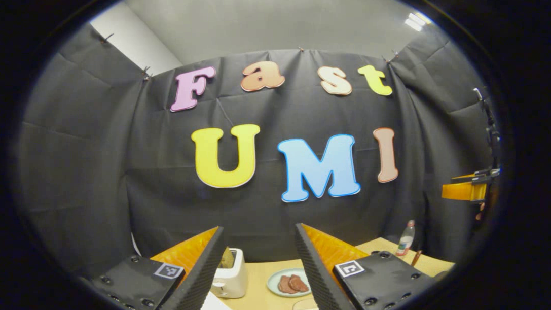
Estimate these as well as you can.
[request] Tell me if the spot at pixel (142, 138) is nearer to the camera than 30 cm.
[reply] No.
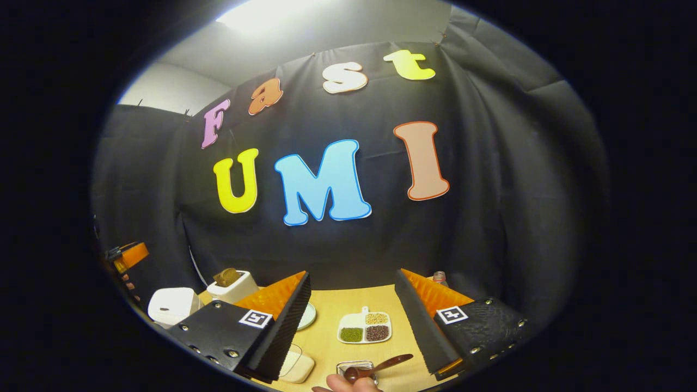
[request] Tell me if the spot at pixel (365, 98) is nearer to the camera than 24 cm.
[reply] No.
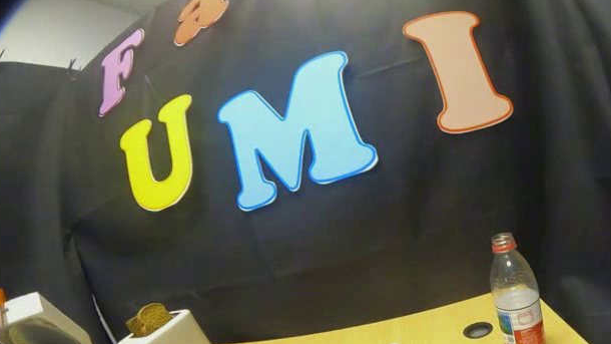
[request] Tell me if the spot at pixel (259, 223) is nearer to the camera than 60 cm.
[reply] No.
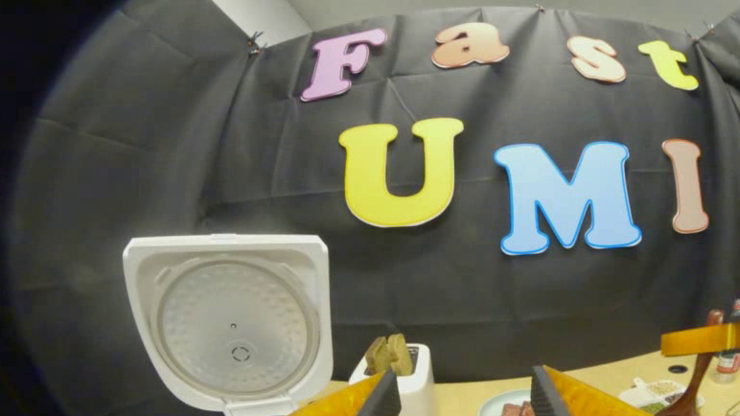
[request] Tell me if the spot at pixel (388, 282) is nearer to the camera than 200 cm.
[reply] Yes.
